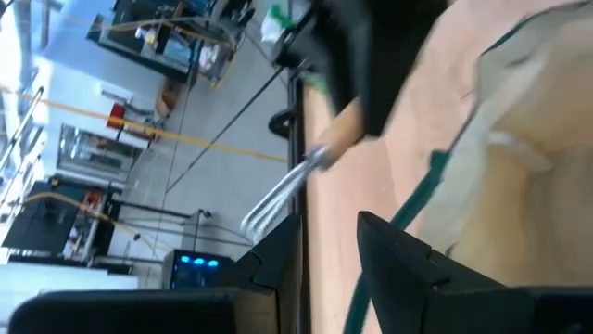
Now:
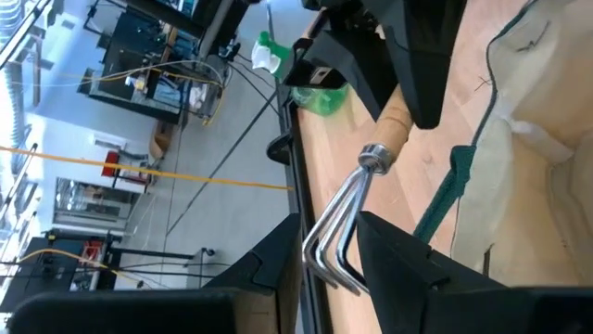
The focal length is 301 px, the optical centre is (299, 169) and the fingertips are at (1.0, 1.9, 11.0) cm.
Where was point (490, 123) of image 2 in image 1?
[469, 133]
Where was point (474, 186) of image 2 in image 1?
[444, 190]
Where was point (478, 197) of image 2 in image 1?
[446, 200]
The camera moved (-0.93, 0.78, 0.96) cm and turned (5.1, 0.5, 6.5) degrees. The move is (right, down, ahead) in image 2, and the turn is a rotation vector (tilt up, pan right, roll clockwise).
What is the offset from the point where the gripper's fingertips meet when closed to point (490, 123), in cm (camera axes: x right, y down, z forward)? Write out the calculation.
In image 1: (469, 133)
Lens distortion: small
With the camera's turn undone = (469, 133) rotated by (-5.1, -0.5, -6.5) degrees = (460, 141)
Parallax in x = 460 - 490 = -30 px
Pixels from centre = 460 - 299 = 161 px
Depth = (focal length * move right - pixels from centre * move ahead) / parallax = (301 * (-0.93) - 161 * 0.96) / (-30) = (-279.93 - 154.56) / (-30) = -434.49 / (-30) = 14.5 cm
Right of the camera = (x - centre x) * depth / focal length = (490 - 299) * 14.5 / 301 = 9.2 cm
Down from the camera = (y - centre y) * depth / focal length = (123 - 169) * 14.5 / 301 = -2.2 cm
From the fingertips = (right, down, depth) - fingertips = (9.2, -2.2, 14.5) - (1.0, 1.9, 11.0) = (8.2, -4.1, 3.5) cm
Between the fingers? no
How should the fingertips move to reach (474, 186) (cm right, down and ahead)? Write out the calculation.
In image 1: (444, 190)
Lens distortion: small
With the camera's turn undone = (444, 190) rotated by (-5.1, -0.5, -6.5) degrees = (445, 200)
Parallax in x = 445 - 474 = -29 px
Pixels from centre = 445 - 299 = 146 px
Depth = (focal length * move right - pixels from centre * move ahead) / parallax = (301 * (-0.93) - 146 * 0.96) / (-29) = (-279.93 - 140.16) / (-29) = -420.09 / (-29) = 14.5 cm
Right of the camera = (x - centre x) * depth / focal length = (474 - 299) * 14.5 / 301 = 8.4 cm
Down from the camera = (y - centre y) * depth / focal length = (186 - 169) * 14.5 / 301 = 0.8 cm
From the fingertips = (right, down, depth) - fingertips = (8.4, 0.8, 14.5) - (1.0, 1.9, 11.0) = (7.4, -1.1, 3.5) cm
Between the fingers? no
